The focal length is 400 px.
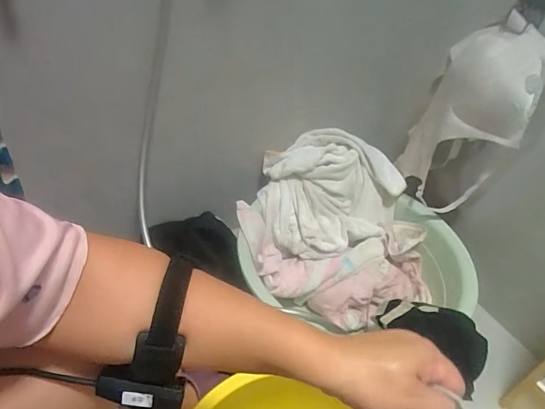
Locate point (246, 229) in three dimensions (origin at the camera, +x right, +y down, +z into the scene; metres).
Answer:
(-0.054, 0.051, 0.825)

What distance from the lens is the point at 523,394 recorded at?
76.2 cm

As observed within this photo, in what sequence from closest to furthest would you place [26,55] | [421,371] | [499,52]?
[421,371] < [26,55] < [499,52]

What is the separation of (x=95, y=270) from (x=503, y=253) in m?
0.842

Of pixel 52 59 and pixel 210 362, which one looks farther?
pixel 52 59

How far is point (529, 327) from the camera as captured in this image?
0.873 m

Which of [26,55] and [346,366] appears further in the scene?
[26,55]

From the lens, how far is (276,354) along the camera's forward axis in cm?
29.7

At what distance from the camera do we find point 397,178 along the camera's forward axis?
37.84 inches

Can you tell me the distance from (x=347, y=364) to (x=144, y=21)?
0.582 meters

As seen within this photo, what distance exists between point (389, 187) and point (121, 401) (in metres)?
0.781

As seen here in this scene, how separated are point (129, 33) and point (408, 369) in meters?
0.660

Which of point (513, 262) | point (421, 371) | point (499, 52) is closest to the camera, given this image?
point (421, 371)

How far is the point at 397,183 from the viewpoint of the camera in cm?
96.2

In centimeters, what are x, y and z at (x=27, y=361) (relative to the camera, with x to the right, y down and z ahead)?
(-19.7, 12.7, 31.2)

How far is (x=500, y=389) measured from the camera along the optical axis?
798 millimetres

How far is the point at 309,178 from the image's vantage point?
921mm

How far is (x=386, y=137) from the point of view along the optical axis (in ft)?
3.932

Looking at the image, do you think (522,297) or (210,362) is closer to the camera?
(210,362)

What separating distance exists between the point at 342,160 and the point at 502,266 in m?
0.394

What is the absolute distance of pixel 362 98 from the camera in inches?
41.34

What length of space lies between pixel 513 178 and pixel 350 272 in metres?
0.369

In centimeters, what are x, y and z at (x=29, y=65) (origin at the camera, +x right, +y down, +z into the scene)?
(-35.8, -20.5, 57.1)
